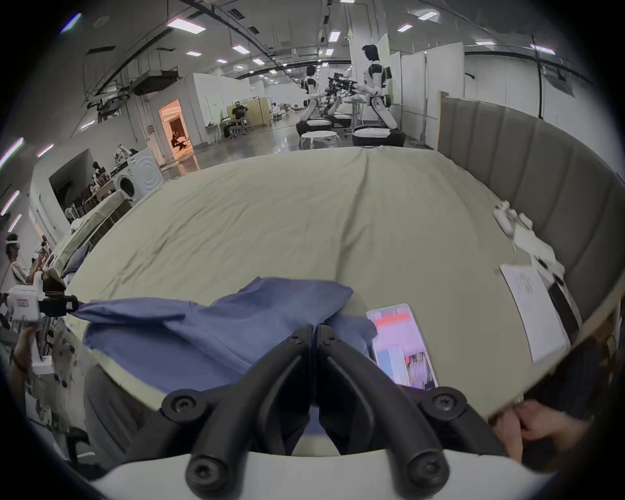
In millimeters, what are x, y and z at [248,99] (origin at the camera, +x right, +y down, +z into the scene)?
(-2533, -5961, 5450)

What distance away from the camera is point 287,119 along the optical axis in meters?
6.215

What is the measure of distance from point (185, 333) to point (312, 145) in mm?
1488

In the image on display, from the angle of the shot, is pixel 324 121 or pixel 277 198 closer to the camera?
pixel 277 198

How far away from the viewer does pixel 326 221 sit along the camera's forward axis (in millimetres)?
408

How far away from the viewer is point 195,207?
56.7 centimetres

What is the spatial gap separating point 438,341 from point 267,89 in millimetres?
8372

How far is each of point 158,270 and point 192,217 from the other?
22.8 centimetres

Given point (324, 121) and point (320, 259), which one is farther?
point (324, 121)

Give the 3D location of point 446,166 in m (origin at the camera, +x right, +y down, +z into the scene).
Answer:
(0.600, -0.372, 0.630)

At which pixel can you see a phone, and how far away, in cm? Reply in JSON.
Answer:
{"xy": [400, 344], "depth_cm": 19.8}

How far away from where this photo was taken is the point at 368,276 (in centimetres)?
28.9

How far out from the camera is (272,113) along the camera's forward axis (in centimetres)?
599.1

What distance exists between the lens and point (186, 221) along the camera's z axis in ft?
1.646

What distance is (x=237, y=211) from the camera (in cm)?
49.3

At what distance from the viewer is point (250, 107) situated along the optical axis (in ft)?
18.661

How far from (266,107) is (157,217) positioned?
25.233 feet

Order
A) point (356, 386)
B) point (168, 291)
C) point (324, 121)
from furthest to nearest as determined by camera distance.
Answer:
point (324, 121) → point (168, 291) → point (356, 386)
